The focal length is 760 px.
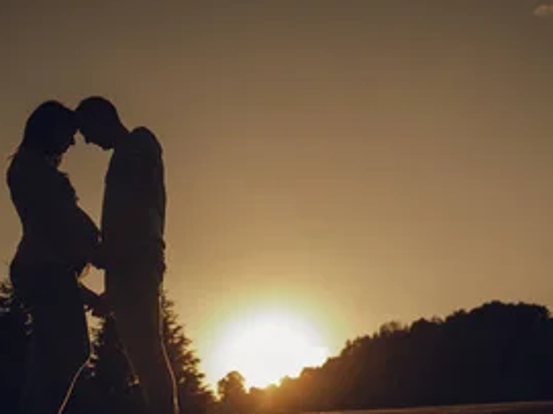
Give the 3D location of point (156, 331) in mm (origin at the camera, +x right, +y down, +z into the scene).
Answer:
(-1012, 1065, 6579)

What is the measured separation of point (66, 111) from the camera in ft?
22.9

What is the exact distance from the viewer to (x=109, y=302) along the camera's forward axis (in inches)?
261

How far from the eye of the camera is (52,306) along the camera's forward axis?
21.4 feet

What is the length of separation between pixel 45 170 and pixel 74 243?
707 mm

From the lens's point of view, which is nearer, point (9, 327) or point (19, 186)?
point (19, 186)

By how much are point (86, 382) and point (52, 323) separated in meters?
59.7

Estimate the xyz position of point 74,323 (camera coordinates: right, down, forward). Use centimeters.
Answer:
(-168, 98, 656)

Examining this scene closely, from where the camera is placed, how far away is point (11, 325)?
211ft

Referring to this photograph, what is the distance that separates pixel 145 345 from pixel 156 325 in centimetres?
20

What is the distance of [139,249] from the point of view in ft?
21.5

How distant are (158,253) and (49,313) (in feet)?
3.27

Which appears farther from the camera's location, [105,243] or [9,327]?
[9,327]

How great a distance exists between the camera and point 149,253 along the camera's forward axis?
21.6ft

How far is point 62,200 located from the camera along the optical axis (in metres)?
6.64

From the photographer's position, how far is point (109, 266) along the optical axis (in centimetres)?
663

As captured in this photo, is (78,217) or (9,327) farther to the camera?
(9,327)

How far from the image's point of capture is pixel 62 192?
6.68 meters

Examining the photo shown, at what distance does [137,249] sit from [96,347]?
208ft

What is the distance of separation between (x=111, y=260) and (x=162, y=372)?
1046 millimetres

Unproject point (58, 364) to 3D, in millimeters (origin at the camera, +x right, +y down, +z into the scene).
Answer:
(-1793, 1308, 6480)
